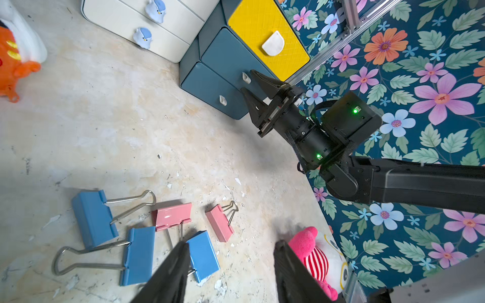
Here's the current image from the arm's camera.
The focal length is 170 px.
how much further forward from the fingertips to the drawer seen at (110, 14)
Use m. 0.279 meters.
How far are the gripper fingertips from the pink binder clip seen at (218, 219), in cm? 18.4 centimeters.
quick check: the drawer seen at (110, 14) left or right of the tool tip Left.
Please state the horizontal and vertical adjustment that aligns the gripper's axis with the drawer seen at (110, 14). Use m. 0.203 meters left, then 0.153 meters up.
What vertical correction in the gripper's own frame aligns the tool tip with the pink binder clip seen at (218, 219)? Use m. 0.123 meters down.
